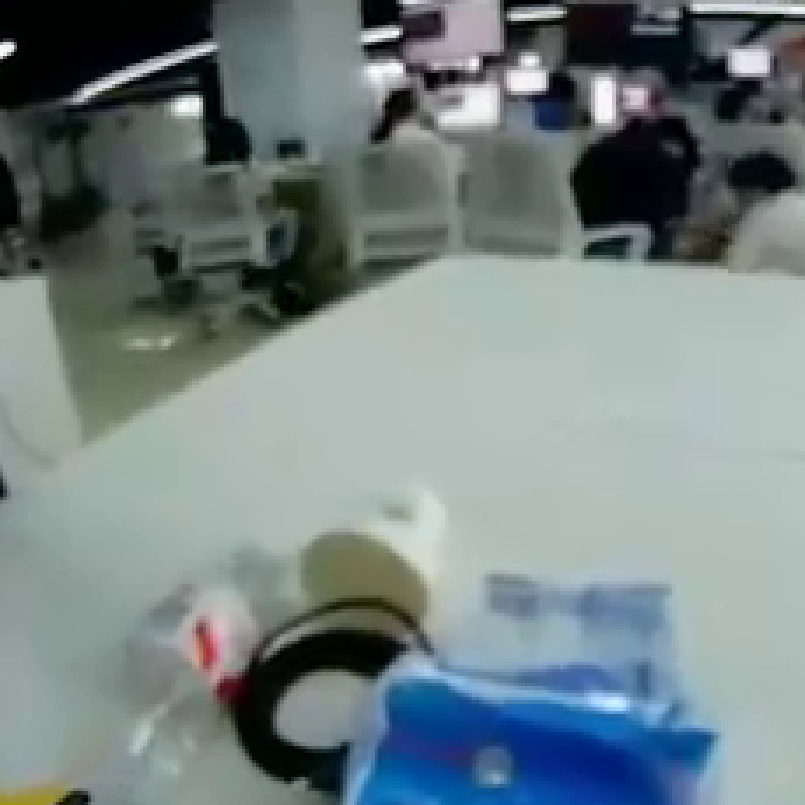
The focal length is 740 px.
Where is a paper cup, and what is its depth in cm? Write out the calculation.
Position in the image: (390, 554)
Endpoints: (319, 538), (443, 558)
Apparent size = √((443 - 319)² + (558 - 538)²) = 126 px
Physical size ≈ 6.7 cm
Distance = focal length · physical size / apparent size = 740 · 6.7 / 126 = 39.3 cm
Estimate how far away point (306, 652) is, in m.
0.39
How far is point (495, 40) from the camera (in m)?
3.12
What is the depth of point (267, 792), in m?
0.31
